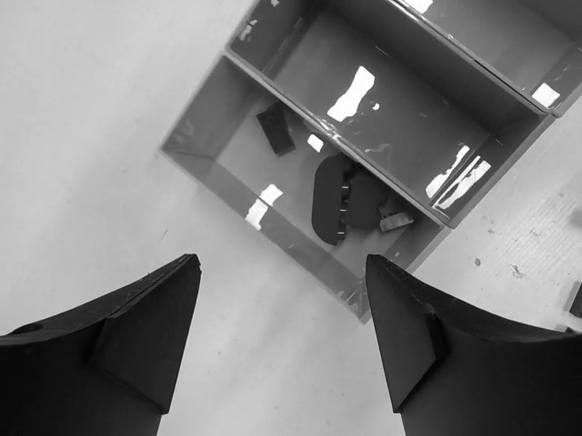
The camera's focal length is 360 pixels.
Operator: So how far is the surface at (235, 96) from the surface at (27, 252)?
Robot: 26.0 cm
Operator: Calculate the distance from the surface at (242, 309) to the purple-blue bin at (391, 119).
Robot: 19.3 cm
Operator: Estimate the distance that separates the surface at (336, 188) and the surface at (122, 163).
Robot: 19.2 cm
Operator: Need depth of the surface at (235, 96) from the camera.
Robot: 25.0 cm
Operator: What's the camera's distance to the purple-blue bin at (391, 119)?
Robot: 25.7 cm
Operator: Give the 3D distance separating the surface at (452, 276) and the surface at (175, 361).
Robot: 21.5 cm
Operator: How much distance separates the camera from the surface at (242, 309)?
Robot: 30.2 cm
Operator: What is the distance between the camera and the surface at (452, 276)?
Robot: 26.6 cm
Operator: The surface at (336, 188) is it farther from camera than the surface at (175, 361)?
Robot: Yes
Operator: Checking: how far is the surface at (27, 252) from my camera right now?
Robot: 33.8 cm
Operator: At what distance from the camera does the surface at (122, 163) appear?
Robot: 30.6 cm
